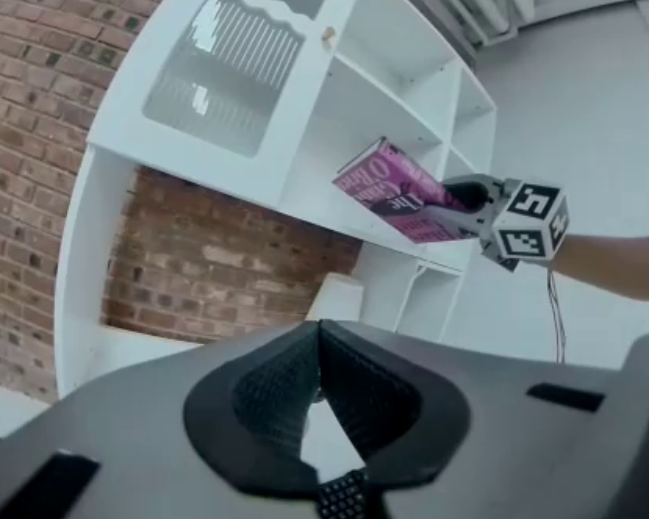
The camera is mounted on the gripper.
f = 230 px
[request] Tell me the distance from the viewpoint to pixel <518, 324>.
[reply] 83.6 cm, roughly.
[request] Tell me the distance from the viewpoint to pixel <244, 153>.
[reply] 32.0 cm, roughly.
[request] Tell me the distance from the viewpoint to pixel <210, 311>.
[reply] 68.7 cm, roughly.
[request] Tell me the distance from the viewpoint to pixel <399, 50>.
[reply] 56.5 cm, roughly.
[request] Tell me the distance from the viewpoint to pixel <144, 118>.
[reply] 23.5 cm, roughly.
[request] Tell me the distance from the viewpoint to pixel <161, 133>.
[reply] 25.4 cm, roughly.
